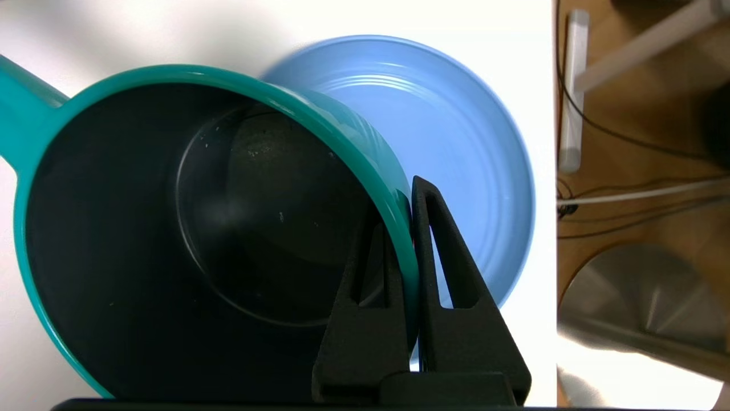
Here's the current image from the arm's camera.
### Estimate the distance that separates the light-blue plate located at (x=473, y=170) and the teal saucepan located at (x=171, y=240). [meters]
around 0.198 meters

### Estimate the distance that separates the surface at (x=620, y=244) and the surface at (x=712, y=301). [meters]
around 0.334 meters

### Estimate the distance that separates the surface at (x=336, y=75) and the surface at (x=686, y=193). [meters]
around 1.364 meters

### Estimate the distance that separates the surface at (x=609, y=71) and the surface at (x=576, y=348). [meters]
around 0.750 meters

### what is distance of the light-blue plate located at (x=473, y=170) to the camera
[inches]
around 10.0 inches

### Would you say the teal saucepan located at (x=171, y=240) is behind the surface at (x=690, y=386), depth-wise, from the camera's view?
no

